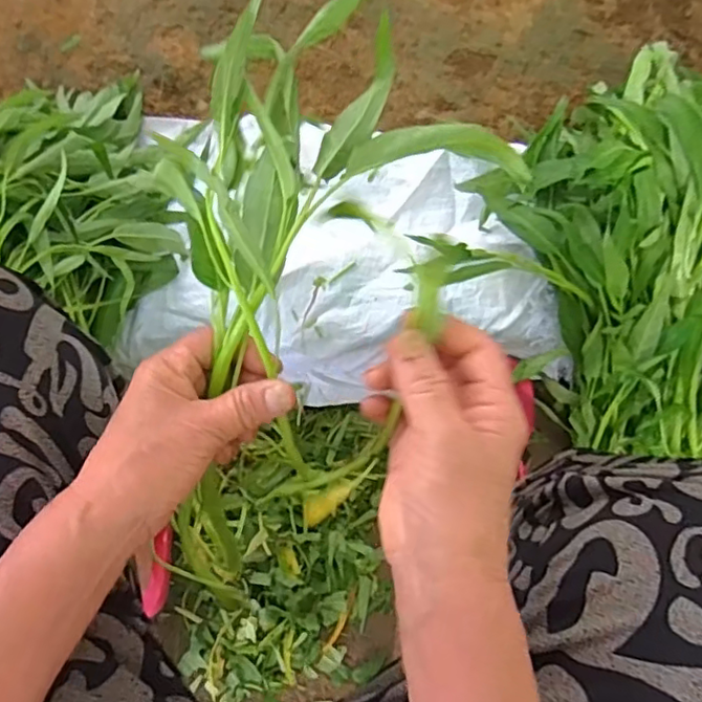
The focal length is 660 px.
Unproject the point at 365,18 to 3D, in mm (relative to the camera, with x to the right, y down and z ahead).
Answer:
(15, -459, 935)

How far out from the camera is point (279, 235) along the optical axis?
1.137 ft

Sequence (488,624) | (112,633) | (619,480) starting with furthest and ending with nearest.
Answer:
(619,480)
(112,633)
(488,624)

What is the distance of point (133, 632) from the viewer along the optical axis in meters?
0.350

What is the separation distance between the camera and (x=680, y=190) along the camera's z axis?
0.653 meters

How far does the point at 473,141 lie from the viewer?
15.28 inches

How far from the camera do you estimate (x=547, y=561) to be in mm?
380

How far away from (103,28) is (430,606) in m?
0.873

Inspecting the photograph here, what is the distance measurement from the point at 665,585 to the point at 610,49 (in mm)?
846

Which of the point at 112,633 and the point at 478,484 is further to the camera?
the point at 112,633

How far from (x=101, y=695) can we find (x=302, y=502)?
1.389ft

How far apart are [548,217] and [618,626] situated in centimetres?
41.5

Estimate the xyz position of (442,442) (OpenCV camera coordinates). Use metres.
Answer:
(0.040, 0.041, 0.300)

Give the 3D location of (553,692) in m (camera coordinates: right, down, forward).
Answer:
(0.096, 0.165, 0.327)

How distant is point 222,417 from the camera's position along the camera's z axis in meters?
0.327

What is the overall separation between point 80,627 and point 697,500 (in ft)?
1.025

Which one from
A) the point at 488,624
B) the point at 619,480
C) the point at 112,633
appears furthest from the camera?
the point at 619,480

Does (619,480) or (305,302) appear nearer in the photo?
(619,480)

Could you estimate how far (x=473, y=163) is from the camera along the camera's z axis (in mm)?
816

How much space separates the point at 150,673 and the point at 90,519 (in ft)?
0.390

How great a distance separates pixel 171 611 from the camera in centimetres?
72.7

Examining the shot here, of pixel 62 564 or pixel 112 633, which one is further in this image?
pixel 112 633

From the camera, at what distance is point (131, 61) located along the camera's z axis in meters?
0.864
